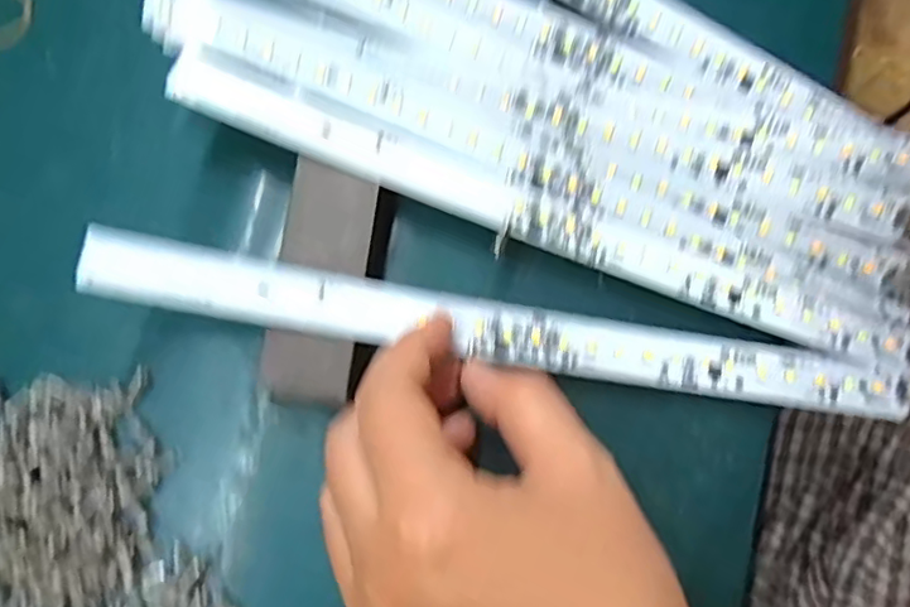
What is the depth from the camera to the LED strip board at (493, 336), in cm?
24.5
